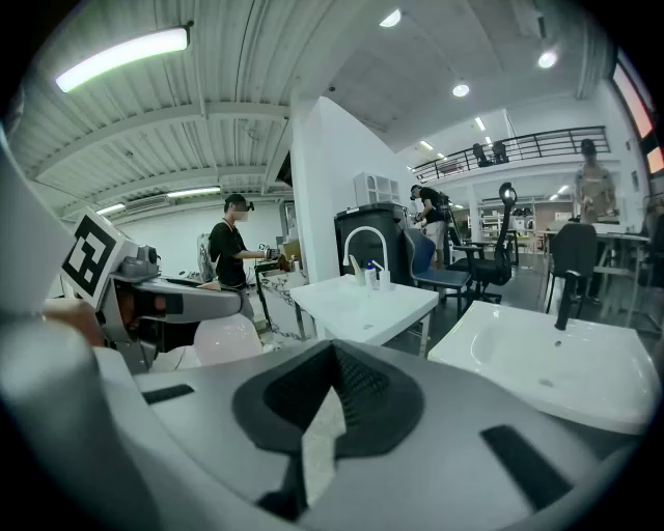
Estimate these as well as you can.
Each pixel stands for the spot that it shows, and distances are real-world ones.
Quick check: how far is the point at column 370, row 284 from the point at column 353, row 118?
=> 127.1 in
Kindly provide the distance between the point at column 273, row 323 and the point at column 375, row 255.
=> 46.8 in
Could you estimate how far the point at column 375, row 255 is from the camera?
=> 47.0 in
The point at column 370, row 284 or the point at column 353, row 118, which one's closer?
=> The point at column 370, row 284
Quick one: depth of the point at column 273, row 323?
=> 58.4 in
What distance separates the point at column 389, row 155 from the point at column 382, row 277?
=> 129.0 in
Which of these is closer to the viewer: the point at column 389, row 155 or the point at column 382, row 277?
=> The point at column 382, row 277
